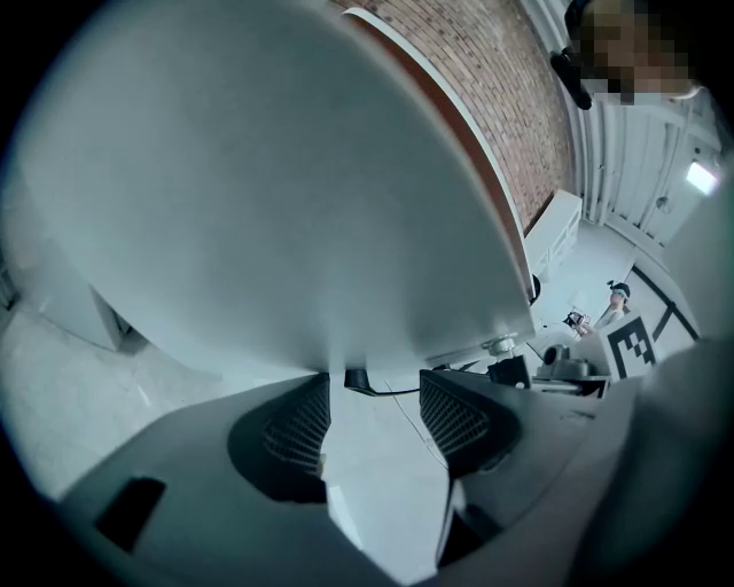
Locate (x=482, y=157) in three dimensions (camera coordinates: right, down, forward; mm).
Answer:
(175, -215, 208)

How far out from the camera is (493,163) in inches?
8.15

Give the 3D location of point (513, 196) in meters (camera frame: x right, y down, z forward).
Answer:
(1.077, -0.735, 1.015)

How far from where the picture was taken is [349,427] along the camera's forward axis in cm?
48.3

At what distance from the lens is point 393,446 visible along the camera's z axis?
0.50 metres

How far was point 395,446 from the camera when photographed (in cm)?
50.1

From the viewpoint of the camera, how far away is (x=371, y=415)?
1.790 feet

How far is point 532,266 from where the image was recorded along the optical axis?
119.7cm

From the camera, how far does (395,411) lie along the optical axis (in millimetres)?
612

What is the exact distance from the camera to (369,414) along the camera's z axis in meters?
0.55

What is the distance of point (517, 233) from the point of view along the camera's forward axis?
0.35 metres
